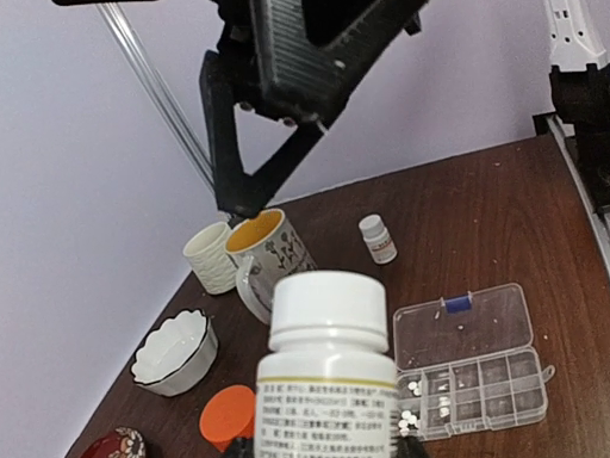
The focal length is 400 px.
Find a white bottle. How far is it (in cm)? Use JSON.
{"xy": [327, 428], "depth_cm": 7.3}
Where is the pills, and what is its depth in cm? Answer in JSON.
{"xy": [409, 420], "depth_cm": 31.6}
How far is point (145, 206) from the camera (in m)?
0.767
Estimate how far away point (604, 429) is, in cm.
22.3
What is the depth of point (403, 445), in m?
0.081
